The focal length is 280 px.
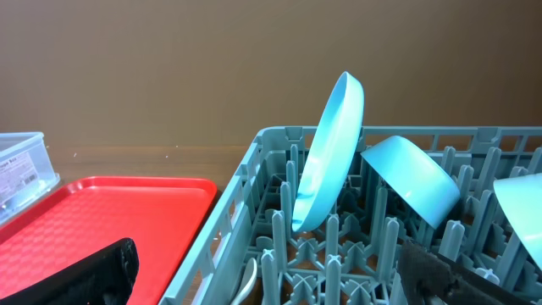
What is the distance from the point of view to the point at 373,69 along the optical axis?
52.8cm

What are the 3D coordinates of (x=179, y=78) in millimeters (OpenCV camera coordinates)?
(-193, -160, 599)

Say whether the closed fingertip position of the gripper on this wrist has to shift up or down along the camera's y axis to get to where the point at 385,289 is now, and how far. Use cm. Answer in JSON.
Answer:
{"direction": "down", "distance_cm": 10.0}

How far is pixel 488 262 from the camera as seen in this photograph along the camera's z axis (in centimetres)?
28.7

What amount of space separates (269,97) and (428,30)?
12.50 inches

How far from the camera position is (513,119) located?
528mm

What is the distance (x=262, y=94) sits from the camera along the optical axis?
58.5cm

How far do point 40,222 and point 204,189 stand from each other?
0.847 feet

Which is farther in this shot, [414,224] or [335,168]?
[414,224]

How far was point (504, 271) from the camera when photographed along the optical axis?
0.799 ft

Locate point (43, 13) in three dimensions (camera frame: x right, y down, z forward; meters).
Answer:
(-0.485, -0.297, 0.588)

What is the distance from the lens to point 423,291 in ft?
0.268

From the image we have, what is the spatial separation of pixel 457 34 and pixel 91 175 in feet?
2.474

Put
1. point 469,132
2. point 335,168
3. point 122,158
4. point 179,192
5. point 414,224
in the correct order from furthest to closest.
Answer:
point 122,158 > point 179,192 > point 469,132 > point 414,224 > point 335,168

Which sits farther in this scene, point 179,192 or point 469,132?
point 179,192

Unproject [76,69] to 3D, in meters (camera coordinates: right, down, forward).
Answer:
(-0.445, -0.189, 0.631)

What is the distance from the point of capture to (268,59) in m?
0.552

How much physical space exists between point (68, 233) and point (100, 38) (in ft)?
1.372

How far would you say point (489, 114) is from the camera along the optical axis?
1.743 ft

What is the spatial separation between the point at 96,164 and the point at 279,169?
0.430 m

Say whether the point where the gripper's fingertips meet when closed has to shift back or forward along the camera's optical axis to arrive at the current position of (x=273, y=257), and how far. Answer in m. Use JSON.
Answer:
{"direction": "forward", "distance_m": 0.134}

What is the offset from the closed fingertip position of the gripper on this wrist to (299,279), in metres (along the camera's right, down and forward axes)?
(0.031, 0.093, 0.179)

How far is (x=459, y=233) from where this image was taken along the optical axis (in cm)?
23.3

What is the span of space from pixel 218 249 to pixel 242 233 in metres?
0.052

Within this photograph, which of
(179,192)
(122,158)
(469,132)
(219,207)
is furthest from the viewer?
(122,158)

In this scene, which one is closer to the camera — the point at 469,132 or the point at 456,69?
the point at 469,132

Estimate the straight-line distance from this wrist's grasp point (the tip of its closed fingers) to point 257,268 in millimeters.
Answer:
230
